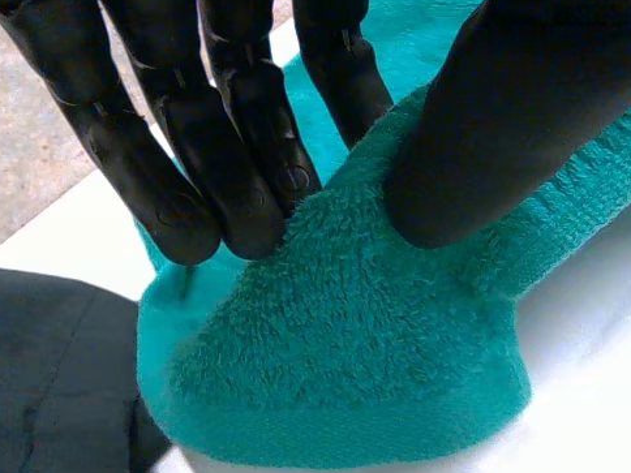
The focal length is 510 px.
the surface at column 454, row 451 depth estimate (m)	0.147
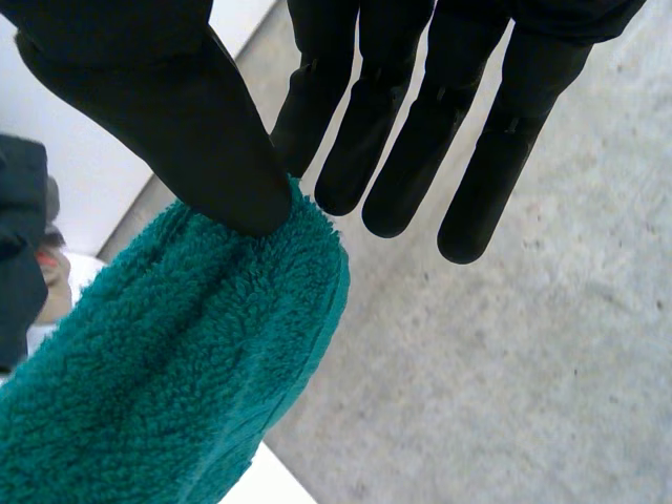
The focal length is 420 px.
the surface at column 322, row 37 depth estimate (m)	0.122
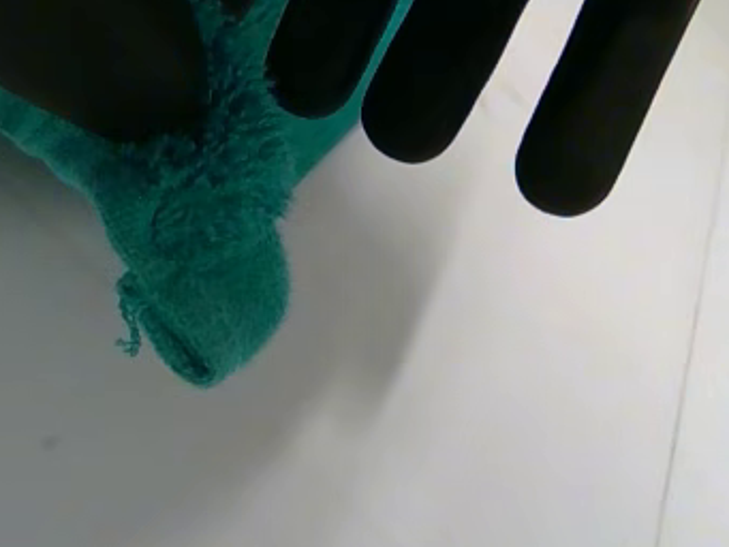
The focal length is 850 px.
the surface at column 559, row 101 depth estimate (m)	0.122
